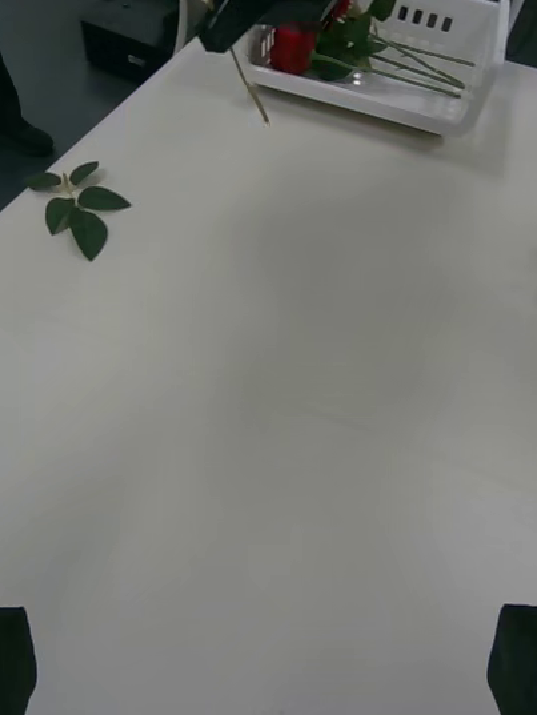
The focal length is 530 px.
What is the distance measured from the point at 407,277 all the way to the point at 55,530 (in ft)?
1.41

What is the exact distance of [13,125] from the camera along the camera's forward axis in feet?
6.14

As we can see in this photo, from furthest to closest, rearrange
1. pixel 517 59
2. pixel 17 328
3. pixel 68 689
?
pixel 517 59
pixel 17 328
pixel 68 689

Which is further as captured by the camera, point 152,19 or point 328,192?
point 152,19

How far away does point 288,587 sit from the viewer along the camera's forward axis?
0.37 meters

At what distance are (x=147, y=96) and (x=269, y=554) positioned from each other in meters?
0.67

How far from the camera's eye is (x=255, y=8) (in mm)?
378

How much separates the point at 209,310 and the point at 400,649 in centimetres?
33.4

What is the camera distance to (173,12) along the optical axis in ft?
7.51

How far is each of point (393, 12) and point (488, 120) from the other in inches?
9.95

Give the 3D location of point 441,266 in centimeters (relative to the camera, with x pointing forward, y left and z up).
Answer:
(60.2, -19.9, 10.4)

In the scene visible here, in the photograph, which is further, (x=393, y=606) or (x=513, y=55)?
(x=513, y=55)

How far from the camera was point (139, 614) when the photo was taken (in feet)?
1.16

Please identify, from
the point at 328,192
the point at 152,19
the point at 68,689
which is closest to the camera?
the point at 68,689

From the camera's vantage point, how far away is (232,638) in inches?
13.80

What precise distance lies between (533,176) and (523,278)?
0.23 m

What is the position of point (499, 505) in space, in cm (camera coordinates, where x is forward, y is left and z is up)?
(43.0, -19.1, -12.3)

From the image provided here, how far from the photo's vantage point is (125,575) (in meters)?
0.37

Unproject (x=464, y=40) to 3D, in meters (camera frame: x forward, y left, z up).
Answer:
(0.870, -0.327, 0.530)

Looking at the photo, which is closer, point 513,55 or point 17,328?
point 17,328

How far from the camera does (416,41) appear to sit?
35.22 inches

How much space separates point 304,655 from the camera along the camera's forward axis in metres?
0.35

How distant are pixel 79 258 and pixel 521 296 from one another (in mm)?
486
